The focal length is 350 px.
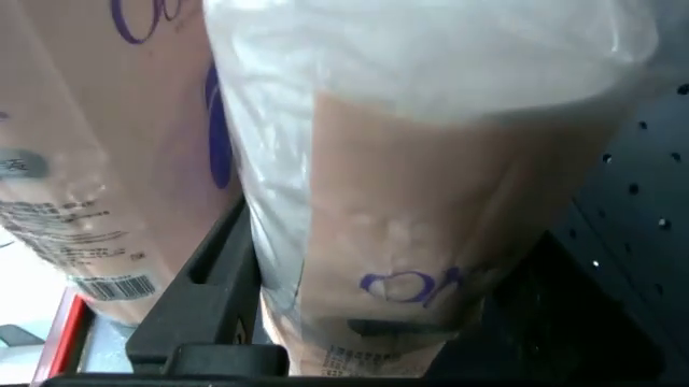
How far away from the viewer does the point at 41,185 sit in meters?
0.10

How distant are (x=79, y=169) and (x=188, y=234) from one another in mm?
54

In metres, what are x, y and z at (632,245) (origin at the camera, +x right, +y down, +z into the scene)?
(0.153, 0.028, 0.186)

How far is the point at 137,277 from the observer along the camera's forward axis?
14.4 centimetres

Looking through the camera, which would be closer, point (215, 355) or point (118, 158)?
point (215, 355)

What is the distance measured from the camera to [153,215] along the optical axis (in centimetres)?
12.7

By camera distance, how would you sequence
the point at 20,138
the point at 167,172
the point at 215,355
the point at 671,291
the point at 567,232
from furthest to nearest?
the point at 567,232 → the point at 671,291 → the point at 167,172 → the point at 20,138 → the point at 215,355

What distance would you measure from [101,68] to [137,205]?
1.83 inches

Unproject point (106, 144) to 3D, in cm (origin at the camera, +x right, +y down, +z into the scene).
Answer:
(-6.8, -1.4, 10.1)

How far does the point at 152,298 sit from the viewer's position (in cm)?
16.1

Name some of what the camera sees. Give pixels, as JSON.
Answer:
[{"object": "held pack", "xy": [431, 183]}]

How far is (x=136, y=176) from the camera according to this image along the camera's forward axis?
0.11 meters

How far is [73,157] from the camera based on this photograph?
98 mm

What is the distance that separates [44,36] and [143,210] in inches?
2.36

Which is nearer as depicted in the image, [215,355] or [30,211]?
[215,355]

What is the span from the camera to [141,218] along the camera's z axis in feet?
0.40

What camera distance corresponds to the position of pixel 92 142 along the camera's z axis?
98mm

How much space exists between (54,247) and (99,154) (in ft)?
0.15
